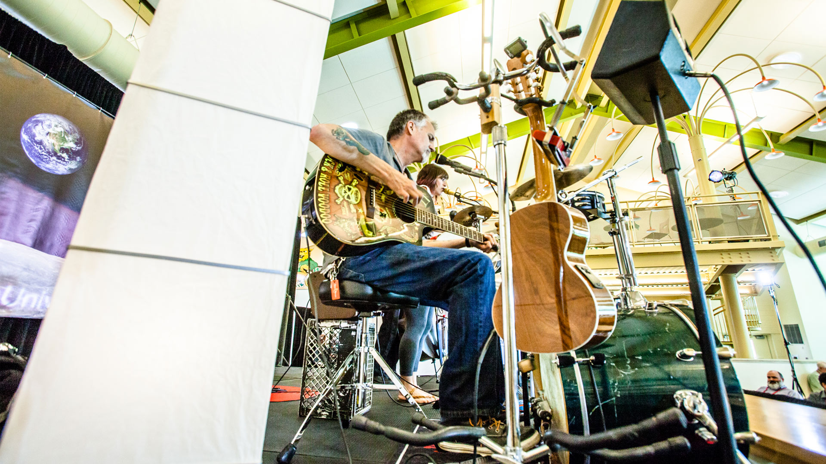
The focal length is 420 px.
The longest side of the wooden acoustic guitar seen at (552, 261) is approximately 0.98 meters.
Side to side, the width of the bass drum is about 0.55 meters.
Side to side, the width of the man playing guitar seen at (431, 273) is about 0.57 meters.
